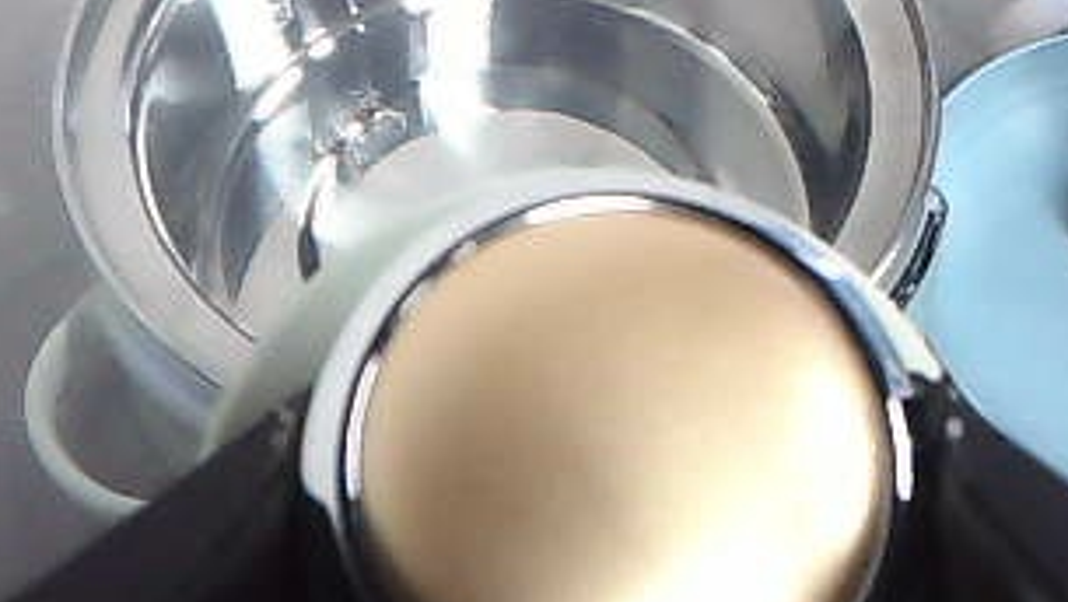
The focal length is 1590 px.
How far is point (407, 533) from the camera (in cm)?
10.3
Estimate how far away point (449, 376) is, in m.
0.108
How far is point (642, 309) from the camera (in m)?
0.111
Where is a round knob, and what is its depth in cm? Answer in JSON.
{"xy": [625, 421], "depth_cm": 10.7}
